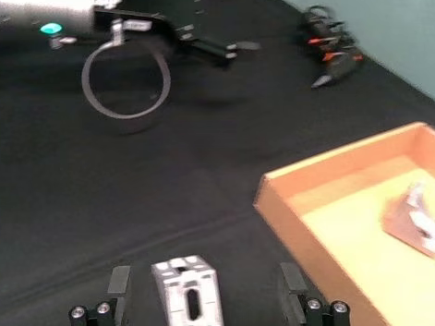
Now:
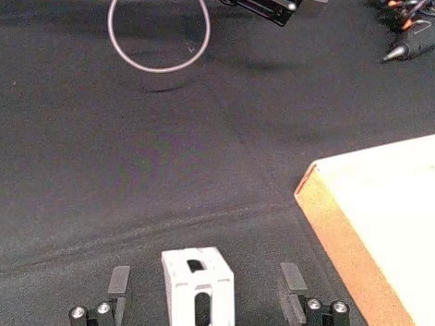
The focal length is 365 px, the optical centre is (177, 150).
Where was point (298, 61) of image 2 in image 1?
[244, 96]
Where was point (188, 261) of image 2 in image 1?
[176, 268]
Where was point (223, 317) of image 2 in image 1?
[211, 308]
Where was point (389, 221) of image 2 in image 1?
[333, 215]
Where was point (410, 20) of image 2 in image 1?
[328, 54]
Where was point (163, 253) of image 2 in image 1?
[154, 265]
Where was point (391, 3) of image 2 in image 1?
[310, 41]
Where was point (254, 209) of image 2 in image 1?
[224, 220]
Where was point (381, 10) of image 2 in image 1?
[305, 47]
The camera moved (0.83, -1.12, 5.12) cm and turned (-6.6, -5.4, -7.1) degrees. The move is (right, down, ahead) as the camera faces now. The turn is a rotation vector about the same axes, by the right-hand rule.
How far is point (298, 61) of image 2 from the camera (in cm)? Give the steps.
In image 1: (244, 96)
Lens distortion: small
Corrected for the turn = (244, 96) rotated by (6.6, 5.4, 7.1) degrees = (291, 62)
Parallax in x = 291 - 298 = -7 px, too small to triangulate
Depth by eye ≈ 37.1 cm
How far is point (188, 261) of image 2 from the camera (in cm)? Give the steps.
In image 1: (176, 268)
Lens distortion: small
Corrected for the turn = (176, 268) rotated by (6.6, 5.4, 7.1) degrees = (198, 224)
Parallax in y = 224 - 261 = -37 px
Pixels from centre = 224 - 150 = 74 px
Depth = (focal length × move down - pixels from centre × move ahead) / parallax = (365 × (-1.12) - 74 × 5.12) / (-37) = (-408.8 - 378.88) / (-37) = -787.68 / (-37) = 21.3 cm
